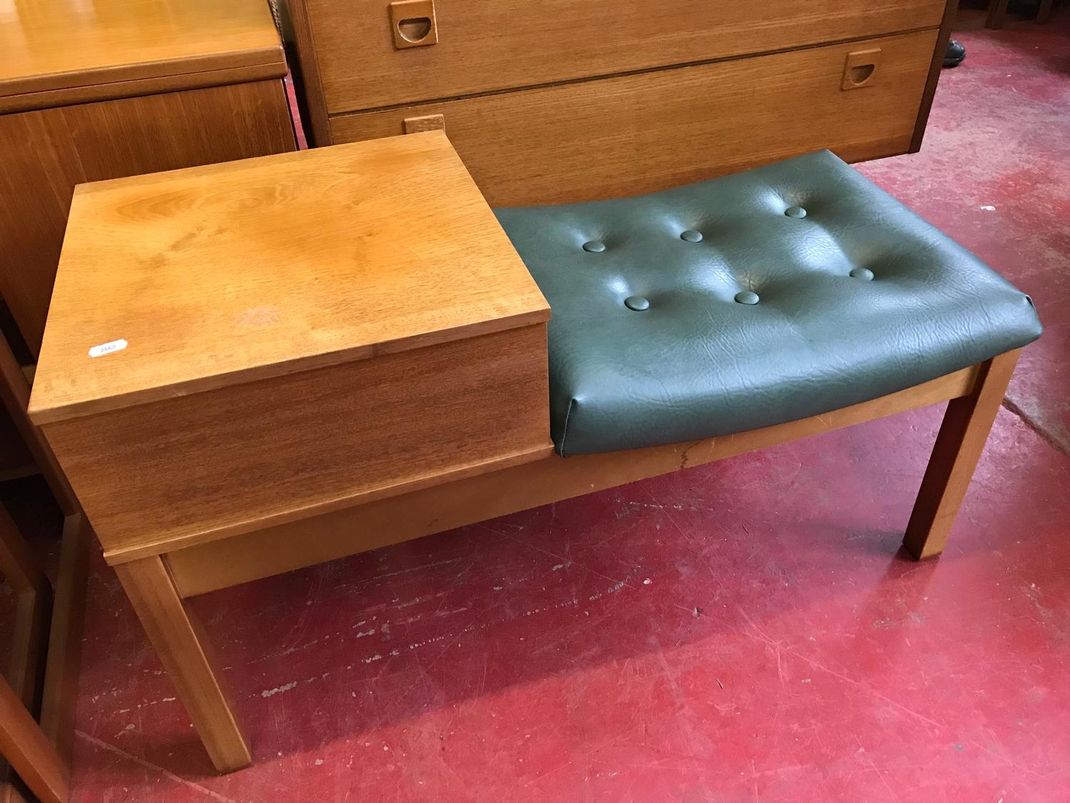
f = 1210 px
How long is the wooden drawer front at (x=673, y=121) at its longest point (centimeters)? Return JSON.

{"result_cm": 69.3}

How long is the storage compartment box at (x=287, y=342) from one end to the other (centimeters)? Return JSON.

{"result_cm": 41.5}

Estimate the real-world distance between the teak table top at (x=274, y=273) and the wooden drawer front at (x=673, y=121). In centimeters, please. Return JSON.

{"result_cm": 60.4}

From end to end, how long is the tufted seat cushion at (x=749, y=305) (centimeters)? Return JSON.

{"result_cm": 45.3}

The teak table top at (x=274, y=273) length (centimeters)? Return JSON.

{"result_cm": 38.0}

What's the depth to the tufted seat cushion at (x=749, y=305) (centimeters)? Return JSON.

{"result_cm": 116.3}

